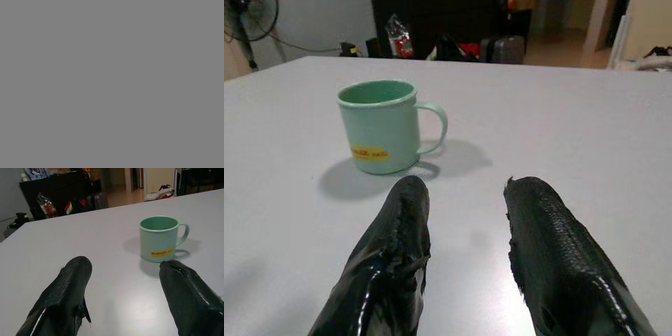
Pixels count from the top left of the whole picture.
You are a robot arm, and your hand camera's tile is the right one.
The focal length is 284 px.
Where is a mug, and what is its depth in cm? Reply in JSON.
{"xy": [378, 125], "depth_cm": 25.9}
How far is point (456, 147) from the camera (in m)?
0.336
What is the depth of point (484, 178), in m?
0.282
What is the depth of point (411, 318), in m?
0.070
